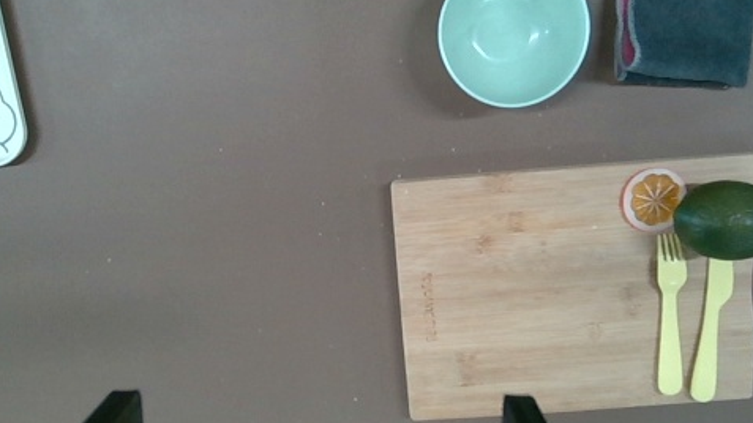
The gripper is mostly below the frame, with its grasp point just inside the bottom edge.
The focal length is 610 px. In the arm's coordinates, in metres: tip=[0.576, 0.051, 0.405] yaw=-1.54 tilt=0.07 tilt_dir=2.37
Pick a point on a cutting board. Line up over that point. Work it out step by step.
Cutting board: at (528, 278)
Spot straight below the gripper: (375, 179)
Error right in the image: about 0.141 m
Error up in the image: about -0.091 m
Image right, in the arm's axes = (cos(yaw), sin(yaw)) = (cos(-1.54), sin(-1.54)) = (0.031, -1.000)
Image up, in the arm's axes = (-sin(yaw), cos(yaw)) = (1.000, 0.031)
Move = error right * image right + error up * image up = 0.141 * (0.031, -1.000) + (-0.091) * (1.000, 0.031) = (-0.087, -0.144) m
Target = tip + move = (0.576, 0.051) + (-0.087, -0.144) = (0.489, -0.093) m
Length of the move = sqrt((-0.087)^2 + (-0.144)^2) = 0.168 m
Lined up before moving (within 0.02 m)? 0.168 >= 0.02, so no
